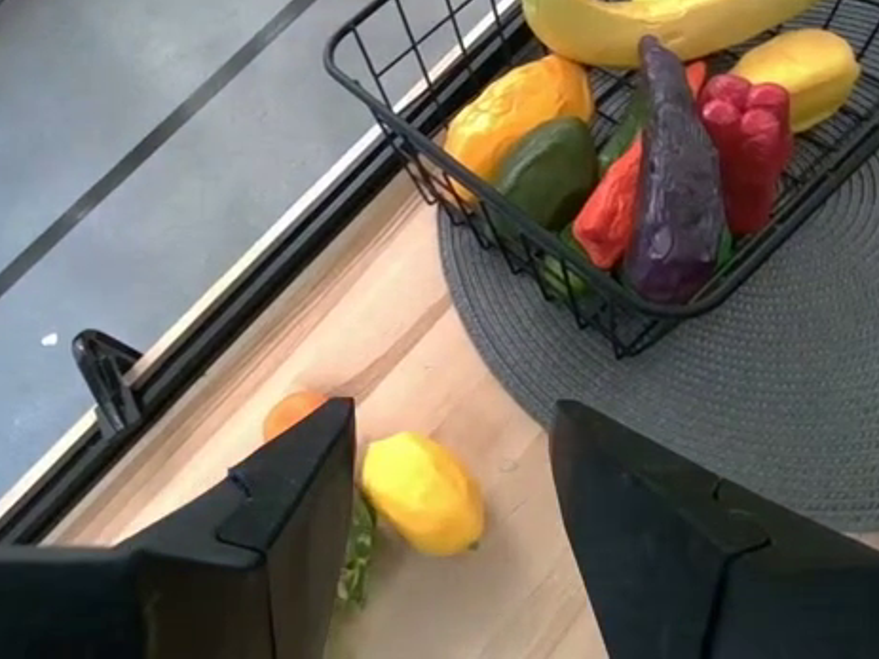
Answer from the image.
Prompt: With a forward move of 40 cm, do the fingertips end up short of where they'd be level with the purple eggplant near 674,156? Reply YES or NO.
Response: NO

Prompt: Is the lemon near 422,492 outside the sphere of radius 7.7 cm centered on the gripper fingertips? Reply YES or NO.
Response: YES

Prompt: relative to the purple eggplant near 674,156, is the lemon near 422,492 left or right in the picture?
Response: left

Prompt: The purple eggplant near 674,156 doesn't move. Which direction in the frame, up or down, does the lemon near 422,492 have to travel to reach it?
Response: up

